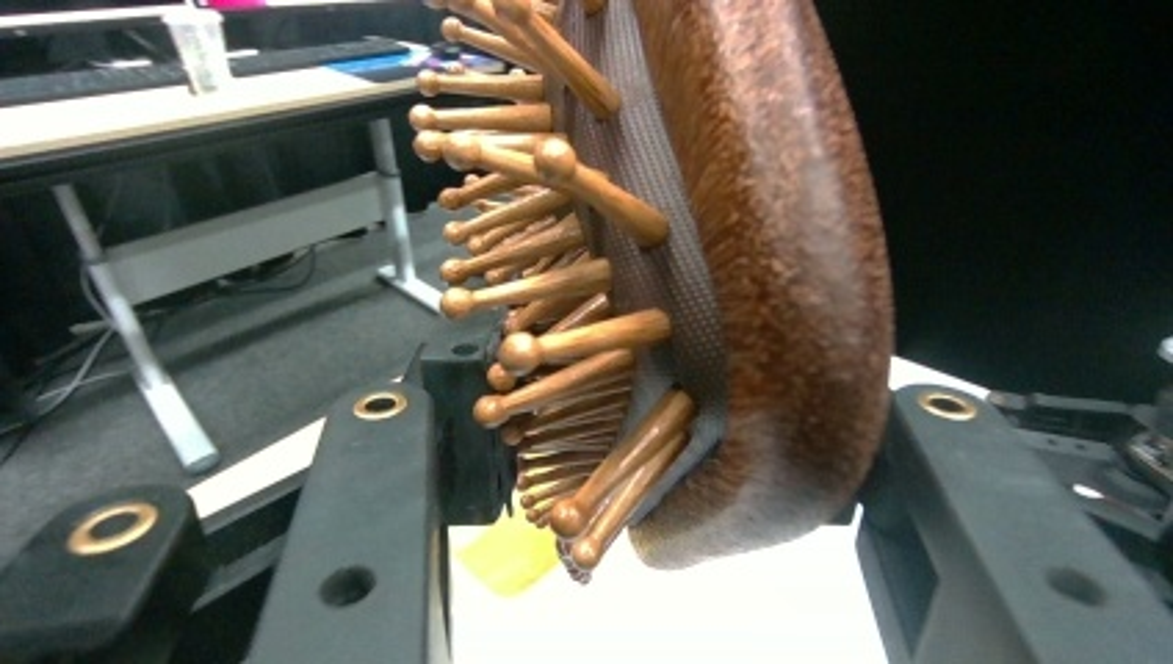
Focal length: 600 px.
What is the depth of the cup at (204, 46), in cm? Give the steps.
True span ≈ 7.6 cm
Edge pixels: (180, 56), (222, 40)
Apparent span = √((222 - 180)² + (56 - 40)²) = 45 px
Depth = focal length × true span / apparent span = 600 × 7.6 / 45 = 101.3 cm
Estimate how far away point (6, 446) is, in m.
1.385
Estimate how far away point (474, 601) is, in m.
0.359
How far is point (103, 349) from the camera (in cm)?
169.7
